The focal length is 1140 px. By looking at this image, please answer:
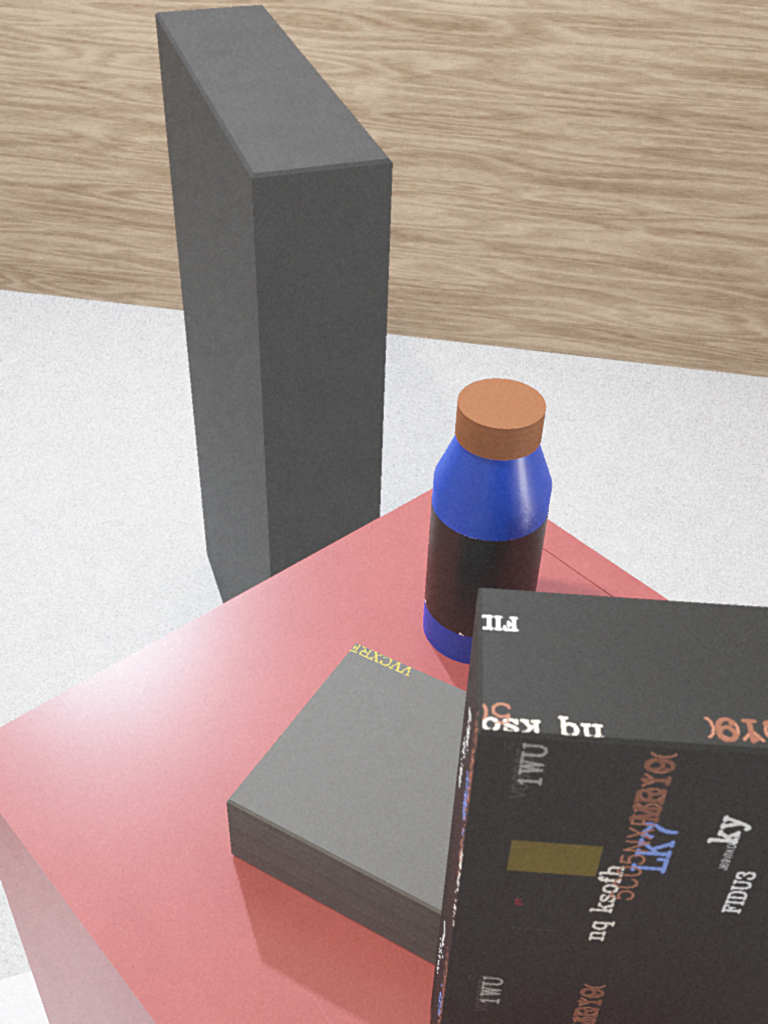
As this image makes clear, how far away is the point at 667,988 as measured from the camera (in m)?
0.248

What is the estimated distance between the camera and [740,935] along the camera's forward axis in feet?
0.763

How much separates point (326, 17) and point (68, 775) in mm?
2401

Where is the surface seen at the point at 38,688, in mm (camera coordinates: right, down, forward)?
(-613, 313, 2021)

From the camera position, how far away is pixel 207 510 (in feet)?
7.036

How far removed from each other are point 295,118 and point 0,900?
1.201 metres

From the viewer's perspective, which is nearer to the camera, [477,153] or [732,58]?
[732,58]

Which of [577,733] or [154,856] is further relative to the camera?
[154,856]

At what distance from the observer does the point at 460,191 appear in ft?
8.826

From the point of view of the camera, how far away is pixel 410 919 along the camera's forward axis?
0.335 meters

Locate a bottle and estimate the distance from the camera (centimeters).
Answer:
(485, 508), 38.8 centimeters

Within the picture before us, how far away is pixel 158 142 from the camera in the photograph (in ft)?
8.989

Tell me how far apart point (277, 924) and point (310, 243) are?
1.028 metres

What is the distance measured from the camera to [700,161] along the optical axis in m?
2.550

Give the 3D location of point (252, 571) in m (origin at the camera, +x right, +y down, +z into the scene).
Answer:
(-0.201, 0.091, 1.741)

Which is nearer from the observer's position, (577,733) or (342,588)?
(577,733)

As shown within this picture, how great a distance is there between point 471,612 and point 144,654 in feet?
0.414

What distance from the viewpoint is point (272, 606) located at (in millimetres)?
458
